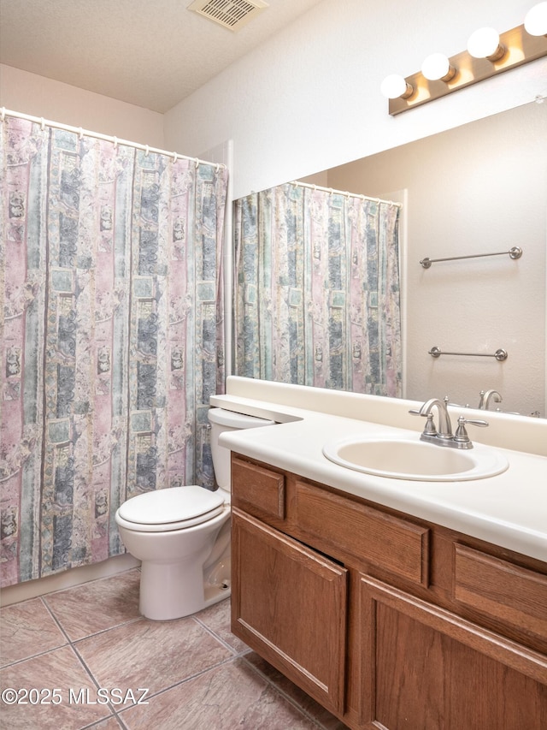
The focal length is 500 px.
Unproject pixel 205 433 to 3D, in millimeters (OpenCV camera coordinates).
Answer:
(-343, 345, 2543)

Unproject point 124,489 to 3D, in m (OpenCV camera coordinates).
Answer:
(-0.69, 0.57, 2.34)

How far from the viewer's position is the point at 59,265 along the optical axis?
6.95ft

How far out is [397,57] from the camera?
1.78 meters

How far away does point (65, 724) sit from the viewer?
58.0 inches

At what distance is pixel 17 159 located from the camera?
6.61 ft

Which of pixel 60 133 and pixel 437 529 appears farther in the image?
pixel 60 133

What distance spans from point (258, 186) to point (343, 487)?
1.71 m

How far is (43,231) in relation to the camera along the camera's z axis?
6.81 feet

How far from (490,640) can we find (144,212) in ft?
6.87

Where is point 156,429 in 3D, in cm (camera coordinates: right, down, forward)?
(-56, 31, 241)

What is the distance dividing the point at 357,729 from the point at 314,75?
90.1 inches

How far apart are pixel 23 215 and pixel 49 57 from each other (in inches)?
42.1

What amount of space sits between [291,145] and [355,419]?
4.13ft

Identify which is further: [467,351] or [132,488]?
[132,488]

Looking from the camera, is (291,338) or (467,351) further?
(291,338)

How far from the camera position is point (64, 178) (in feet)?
6.95

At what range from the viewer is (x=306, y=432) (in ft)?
5.50

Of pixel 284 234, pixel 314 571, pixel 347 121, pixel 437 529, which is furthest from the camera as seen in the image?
pixel 284 234

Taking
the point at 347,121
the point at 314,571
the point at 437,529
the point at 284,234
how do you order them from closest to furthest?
the point at 437,529, the point at 314,571, the point at 347,121, the point at 284,234

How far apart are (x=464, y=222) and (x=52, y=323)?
1.63 m

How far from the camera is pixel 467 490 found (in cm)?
110

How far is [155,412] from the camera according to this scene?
2406mm
